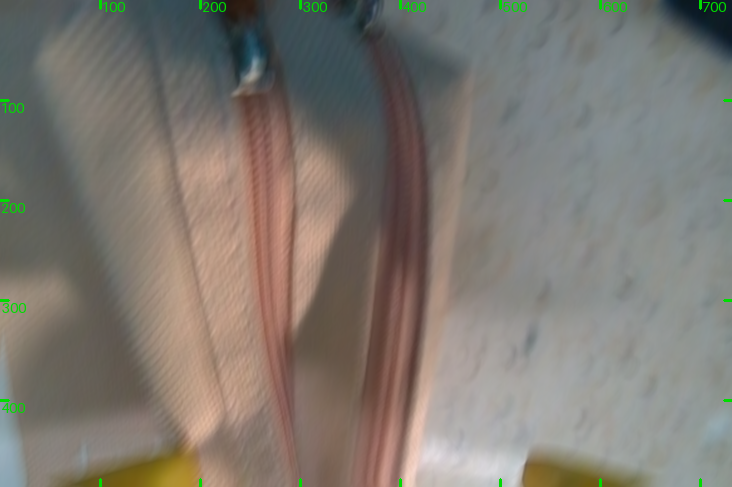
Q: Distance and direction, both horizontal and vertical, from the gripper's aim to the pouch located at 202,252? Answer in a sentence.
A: Shift 2.2 cm to the left and 4.8 cm up.
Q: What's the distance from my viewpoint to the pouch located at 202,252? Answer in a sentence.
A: The depth is 6.7 cm.
